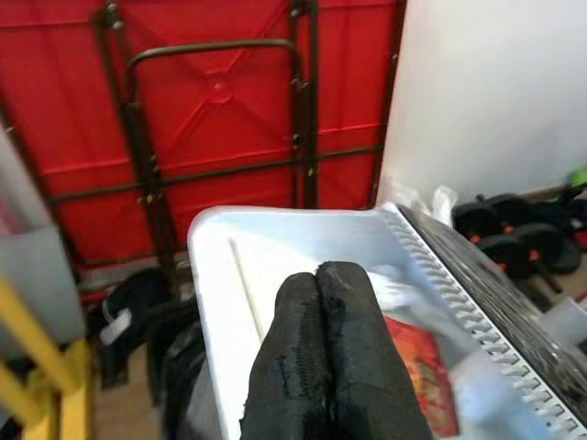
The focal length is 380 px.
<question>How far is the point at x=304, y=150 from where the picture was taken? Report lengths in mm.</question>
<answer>907 millimeters.</answer>
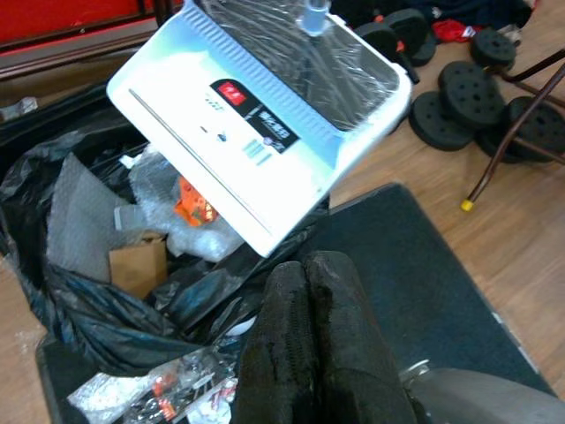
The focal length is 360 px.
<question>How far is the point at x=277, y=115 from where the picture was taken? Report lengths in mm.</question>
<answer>423 millimeters.</answer>
